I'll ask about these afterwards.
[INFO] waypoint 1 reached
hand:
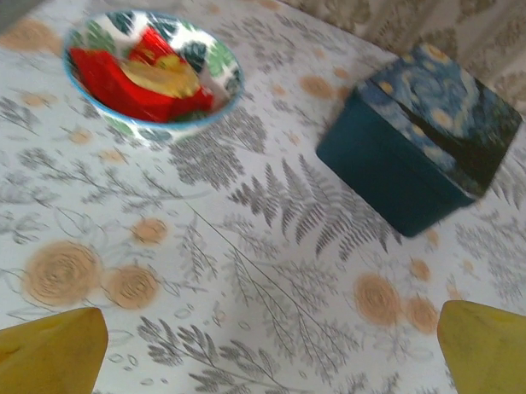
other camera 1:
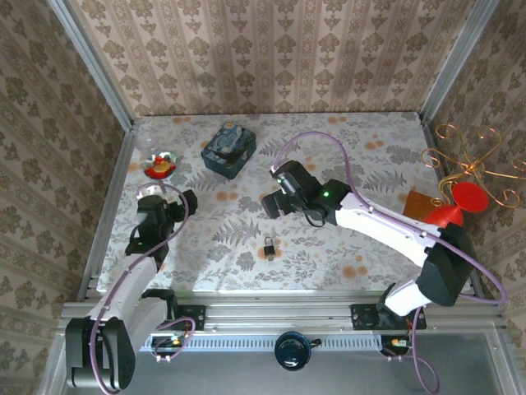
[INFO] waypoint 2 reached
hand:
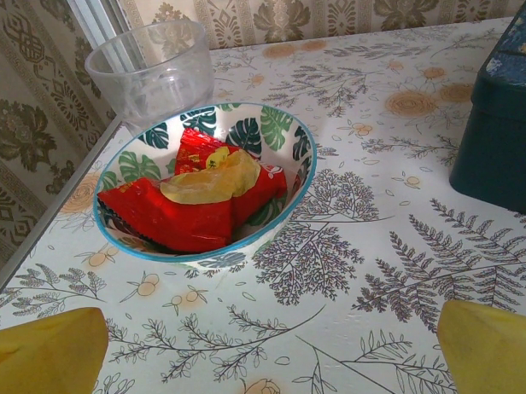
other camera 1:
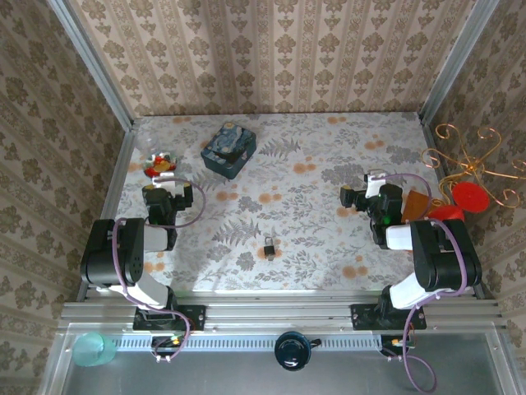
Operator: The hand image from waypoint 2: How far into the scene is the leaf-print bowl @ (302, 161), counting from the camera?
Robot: about 179 millimeters
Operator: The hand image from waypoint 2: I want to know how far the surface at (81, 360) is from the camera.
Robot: about 84 millimeters
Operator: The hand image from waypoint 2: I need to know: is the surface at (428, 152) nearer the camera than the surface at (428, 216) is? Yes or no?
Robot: no
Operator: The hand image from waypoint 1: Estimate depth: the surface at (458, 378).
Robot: about 86 millimeters
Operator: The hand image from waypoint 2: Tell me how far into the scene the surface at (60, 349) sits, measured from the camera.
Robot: about 76 millimeters
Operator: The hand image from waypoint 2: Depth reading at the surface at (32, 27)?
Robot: about 338 millimeters
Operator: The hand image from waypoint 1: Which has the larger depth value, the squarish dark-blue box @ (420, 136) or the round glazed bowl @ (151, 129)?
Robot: the squarish dark-blue box
